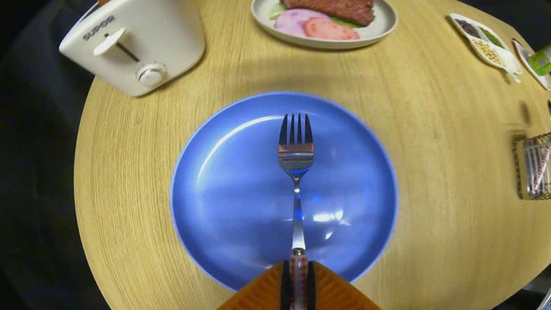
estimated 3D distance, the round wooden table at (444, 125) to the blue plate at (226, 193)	10 inches.
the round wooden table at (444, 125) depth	8 inches.
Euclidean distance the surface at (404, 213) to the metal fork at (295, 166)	5 inches.
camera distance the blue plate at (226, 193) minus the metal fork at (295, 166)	2 inches.
